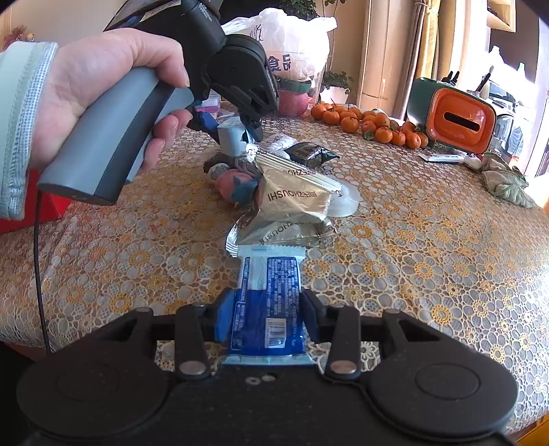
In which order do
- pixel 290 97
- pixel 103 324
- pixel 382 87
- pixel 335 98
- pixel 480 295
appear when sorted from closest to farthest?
pixel 103 324 → pixel 480 295 → pixel 290 97 → pixel 382 87 → pixel 335 98

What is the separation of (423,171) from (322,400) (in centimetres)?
41.2

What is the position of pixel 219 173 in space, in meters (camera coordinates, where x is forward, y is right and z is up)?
(0.262, -0.053, 0.065)

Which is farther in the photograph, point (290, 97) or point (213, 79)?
point (290, 97)

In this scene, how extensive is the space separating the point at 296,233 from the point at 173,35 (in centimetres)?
16.8

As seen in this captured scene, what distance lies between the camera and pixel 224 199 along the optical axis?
26.3 cm

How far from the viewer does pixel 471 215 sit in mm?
265

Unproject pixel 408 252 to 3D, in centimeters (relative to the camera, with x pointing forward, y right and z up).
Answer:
(21.1, 12.8, -1.6)

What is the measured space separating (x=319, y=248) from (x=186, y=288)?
4.39 inches

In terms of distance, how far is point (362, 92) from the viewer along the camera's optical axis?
1.42 m

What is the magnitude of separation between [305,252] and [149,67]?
0.17 meters

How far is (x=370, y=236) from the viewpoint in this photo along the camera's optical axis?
225 mm

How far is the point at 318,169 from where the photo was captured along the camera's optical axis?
32.3cm

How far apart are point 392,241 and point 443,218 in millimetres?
102

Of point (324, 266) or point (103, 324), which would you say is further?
point (324, 266)

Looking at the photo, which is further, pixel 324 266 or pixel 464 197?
pixel 464 197

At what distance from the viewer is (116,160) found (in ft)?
0.32

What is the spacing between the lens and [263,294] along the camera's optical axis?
159 millimetres

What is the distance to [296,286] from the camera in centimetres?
16.4

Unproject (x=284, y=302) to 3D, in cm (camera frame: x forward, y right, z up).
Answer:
(15.5, 0.9, -4.2)

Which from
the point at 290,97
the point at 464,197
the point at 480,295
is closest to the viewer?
the point at 480,295

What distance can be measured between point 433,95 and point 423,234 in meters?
0.36

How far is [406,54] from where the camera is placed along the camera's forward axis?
1054mm
